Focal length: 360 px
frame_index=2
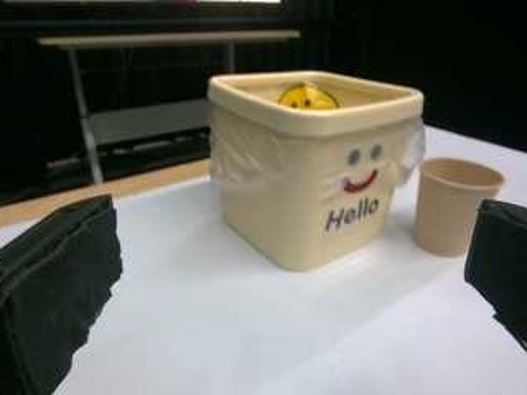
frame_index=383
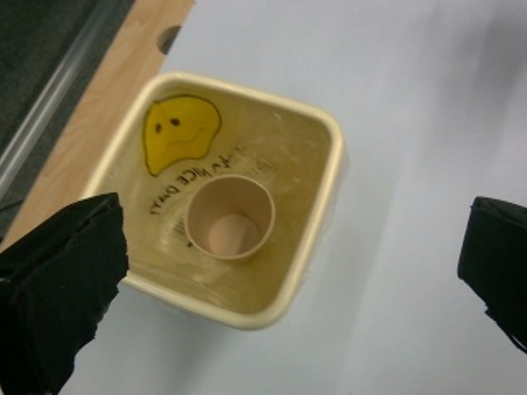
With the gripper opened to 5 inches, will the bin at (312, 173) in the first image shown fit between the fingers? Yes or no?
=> no
